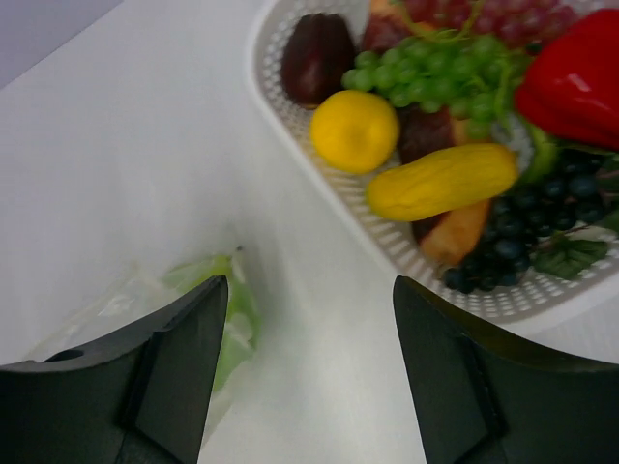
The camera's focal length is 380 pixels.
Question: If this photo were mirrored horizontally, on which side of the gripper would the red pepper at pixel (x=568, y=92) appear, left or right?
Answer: left

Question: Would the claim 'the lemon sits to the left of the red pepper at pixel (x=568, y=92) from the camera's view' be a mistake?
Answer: no

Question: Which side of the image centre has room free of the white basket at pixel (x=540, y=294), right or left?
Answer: left

